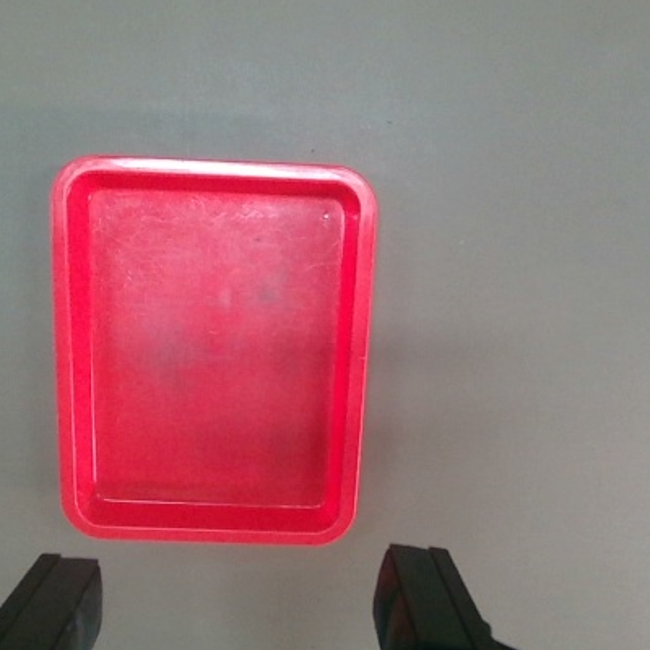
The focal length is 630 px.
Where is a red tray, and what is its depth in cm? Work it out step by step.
Pixel: (212, 280)
Opposite edges: (200, 539), (216, 163)
Apparent size = √((216 - 200)² + (539 - 163)²) = 376 px
Actual size ≈ 32.9 cm
Distance = focal length · actual size / apparent size = 630 · 32.9 / 376 = 55.1 cm
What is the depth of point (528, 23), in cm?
50.8
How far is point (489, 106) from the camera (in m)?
0.522
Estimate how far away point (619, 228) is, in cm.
54.4
